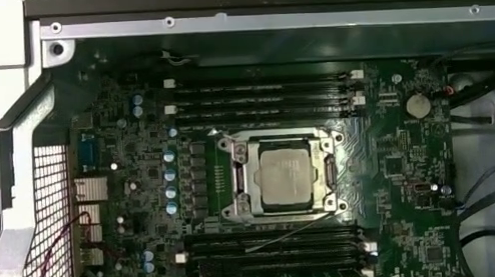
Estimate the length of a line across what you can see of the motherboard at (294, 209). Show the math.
Real size ≈ 29.5 cm
Edges: (80, 215), (450, 206)
Size in the image = √((450 − 80)² + (215 − 206)²) = 370 px
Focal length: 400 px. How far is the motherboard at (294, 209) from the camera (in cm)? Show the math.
Distance = focal length × real size ÷ size in the image = 400 × 29.5 ÷ 370 = 31.9 cm
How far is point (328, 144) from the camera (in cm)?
31.9
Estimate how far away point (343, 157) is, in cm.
32.4
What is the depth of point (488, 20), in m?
0.177
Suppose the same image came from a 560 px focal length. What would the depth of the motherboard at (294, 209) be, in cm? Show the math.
Distance = focal length × real size ÷ size in the image = 560 × 29.5 ÷ 370 = 44.6 cm
